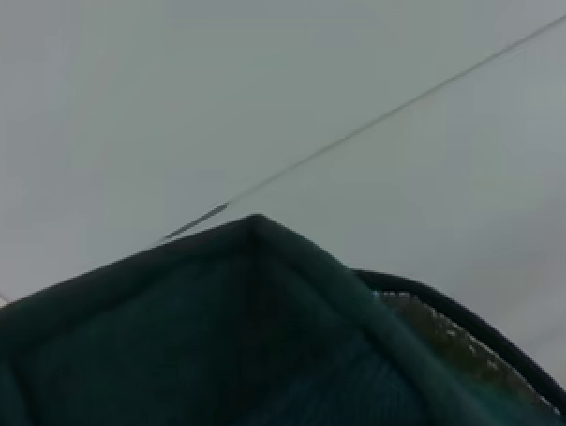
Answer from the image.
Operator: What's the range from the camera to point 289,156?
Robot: About 28 inches.
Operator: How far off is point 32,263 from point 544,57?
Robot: About 14 inches.
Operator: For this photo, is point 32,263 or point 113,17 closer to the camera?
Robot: Point 113,17.
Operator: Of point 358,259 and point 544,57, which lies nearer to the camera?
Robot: Point 544,57.
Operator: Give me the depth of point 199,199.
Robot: About 28 inches.
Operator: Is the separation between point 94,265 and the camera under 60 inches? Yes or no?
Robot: Yes.
